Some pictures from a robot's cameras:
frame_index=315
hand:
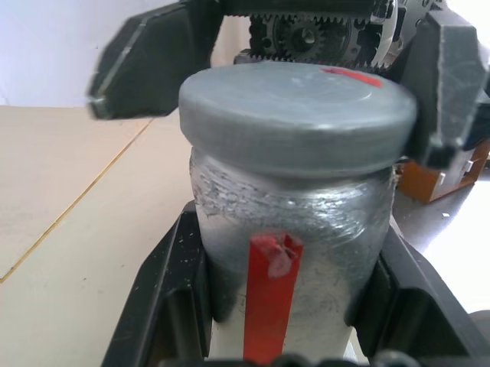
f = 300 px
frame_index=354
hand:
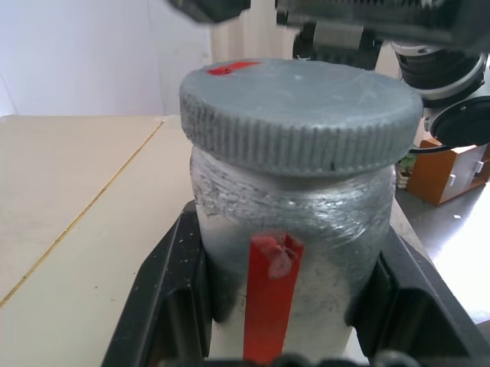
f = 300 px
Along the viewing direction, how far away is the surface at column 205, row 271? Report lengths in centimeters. 6.6
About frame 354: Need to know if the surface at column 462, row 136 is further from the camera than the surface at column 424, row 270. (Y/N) Y
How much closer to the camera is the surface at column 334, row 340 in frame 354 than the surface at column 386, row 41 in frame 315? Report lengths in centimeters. 2.6
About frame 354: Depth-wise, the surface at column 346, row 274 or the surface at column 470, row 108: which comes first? surface at column 346, row 274
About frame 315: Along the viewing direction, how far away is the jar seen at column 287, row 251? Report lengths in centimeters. 5.6
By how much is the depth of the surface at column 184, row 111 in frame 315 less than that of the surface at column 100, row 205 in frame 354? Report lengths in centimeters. 31.0
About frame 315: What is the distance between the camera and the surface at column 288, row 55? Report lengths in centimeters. 10.9
